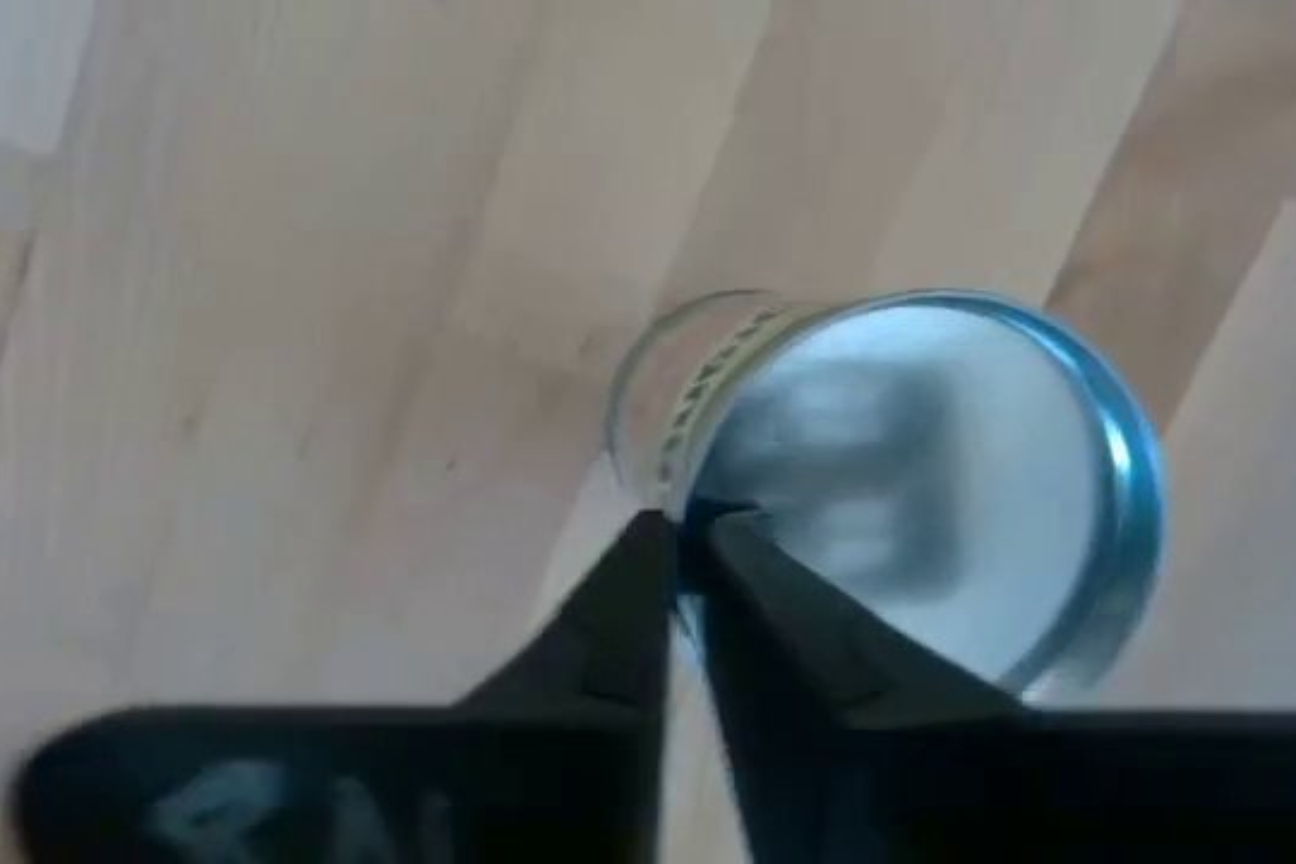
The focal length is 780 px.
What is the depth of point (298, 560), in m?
0.189
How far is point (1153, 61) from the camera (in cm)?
18.1
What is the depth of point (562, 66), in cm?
17.1
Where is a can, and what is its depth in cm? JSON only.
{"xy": [918, 421], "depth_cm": 13.3}
